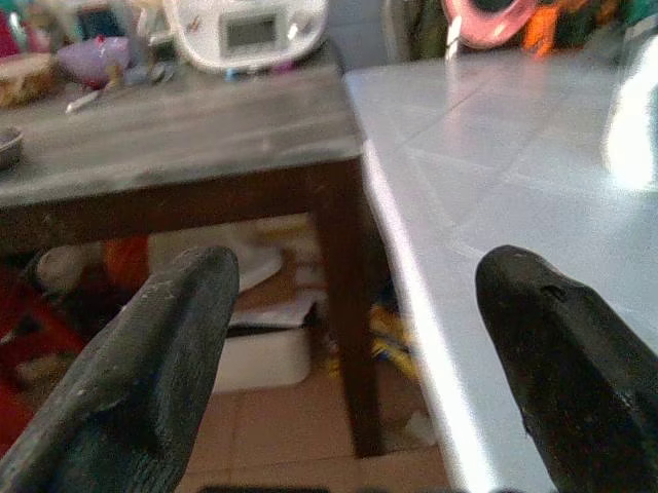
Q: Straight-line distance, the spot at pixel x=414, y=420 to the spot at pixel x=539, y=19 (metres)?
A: 0.780
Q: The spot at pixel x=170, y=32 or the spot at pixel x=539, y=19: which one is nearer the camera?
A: spot at pixel x=539, y=19
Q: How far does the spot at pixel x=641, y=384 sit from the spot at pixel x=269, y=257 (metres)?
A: 0.916
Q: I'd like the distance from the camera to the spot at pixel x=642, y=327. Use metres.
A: 0.189
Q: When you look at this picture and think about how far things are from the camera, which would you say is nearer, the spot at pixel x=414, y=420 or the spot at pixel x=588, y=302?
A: spot at pixel x=588, y=302
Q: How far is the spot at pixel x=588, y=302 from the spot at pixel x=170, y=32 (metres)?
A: 1.002
